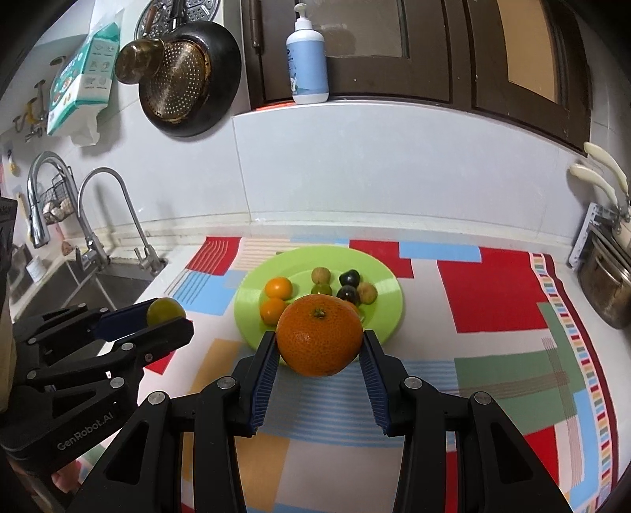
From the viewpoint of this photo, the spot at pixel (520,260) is 346mm away.
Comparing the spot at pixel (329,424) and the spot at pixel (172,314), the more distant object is the spot at pixel (329,424).
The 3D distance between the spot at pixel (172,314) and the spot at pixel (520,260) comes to 525mm.
